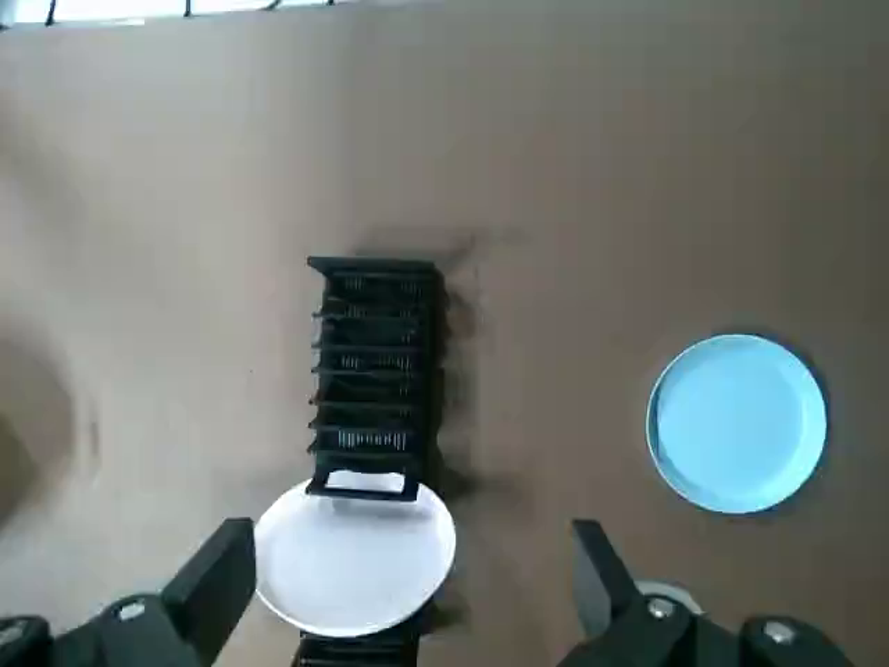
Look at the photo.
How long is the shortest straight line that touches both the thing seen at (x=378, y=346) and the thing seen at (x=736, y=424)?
around 21.8 centimetres
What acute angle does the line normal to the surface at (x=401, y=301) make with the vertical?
around 2°
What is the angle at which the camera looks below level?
around 88°
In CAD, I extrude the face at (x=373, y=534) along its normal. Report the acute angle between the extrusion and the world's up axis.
around 59°
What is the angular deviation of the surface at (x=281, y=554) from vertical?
around 21°
